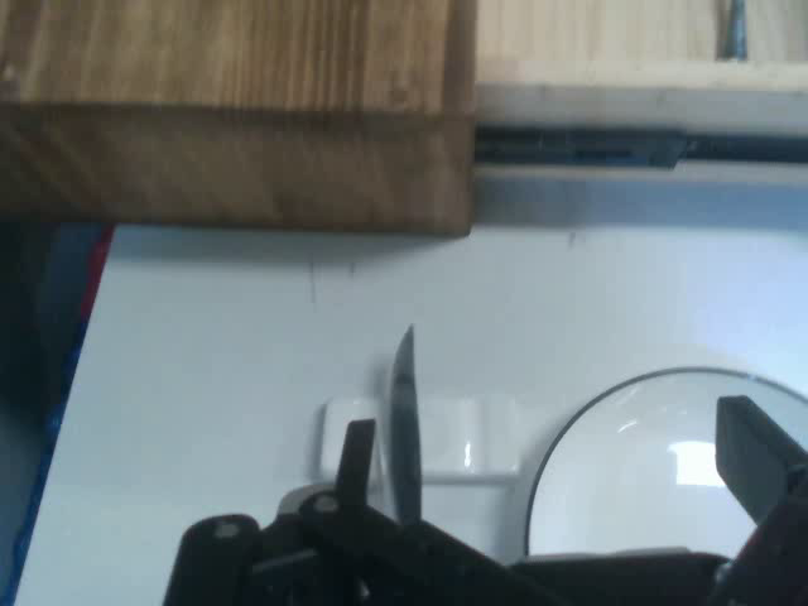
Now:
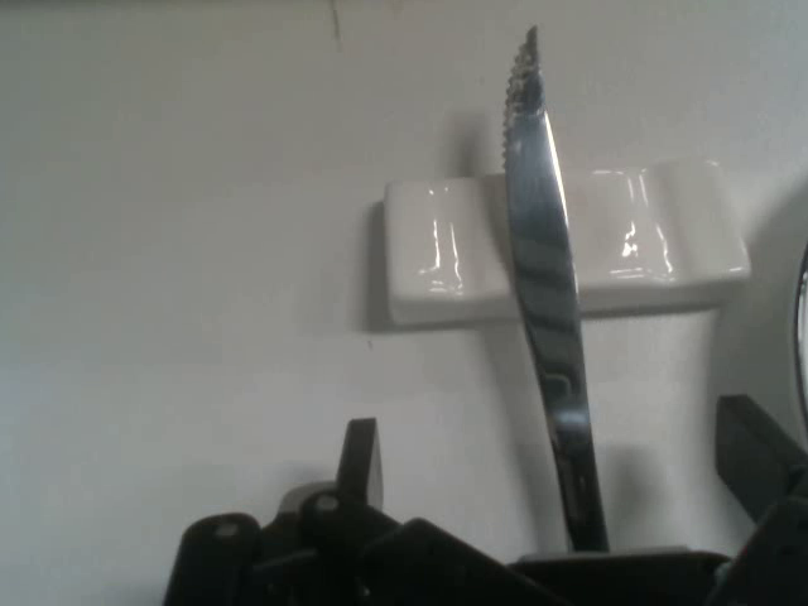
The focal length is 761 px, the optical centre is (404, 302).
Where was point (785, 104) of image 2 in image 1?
[567, 363]
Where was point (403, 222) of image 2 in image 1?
[333, 424]
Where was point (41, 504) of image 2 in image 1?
[119, 568]
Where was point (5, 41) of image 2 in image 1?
[120, 287]
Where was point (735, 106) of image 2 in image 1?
[537, 362]
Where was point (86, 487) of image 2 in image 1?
[144, 561]
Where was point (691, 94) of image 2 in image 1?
[513, 352]
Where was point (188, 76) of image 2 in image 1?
[224, 317]
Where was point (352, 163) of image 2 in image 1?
[313, 378]
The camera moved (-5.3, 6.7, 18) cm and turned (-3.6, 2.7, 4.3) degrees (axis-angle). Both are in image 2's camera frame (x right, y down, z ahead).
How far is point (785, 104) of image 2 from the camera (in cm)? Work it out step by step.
Same point in image 1: (567, 363)
Lens distortion: small
Without the rotation = (567, 363) rotated by (3.6, -2.7, -4.3) degrees = (532, 304)
Parallax in x = 532 − 785 = -253 px
Pixels from centre = 532 − 404 = 128 px
Depth = (focal length × move right − pixels from centre × move ahead) / parallax = (761 × (-5.3) − 128 × 18) / (-253) = (-4033.3 − 2304) / (-253) = -6337.3 / (-253) = 25.0 cm
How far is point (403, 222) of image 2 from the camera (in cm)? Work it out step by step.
Same point in image 1: (333, 424)
Lens distortion: small
Without the rotation = (333, 424) rotated by (3.6, -2.7, -4.3) degrees = (305, 382)
Parallax in y = 382 − 222 = 160 px
Pixels from centre = 382 − 302 = 80 px
Depth = (focal length × move down − pixels from centre × move ahead) / parallax = (761 × 6.7 − 80 × 18) / 160 = (5098.7 − 1440) / 160 = 3658.7 / 160 = 22.9 cm
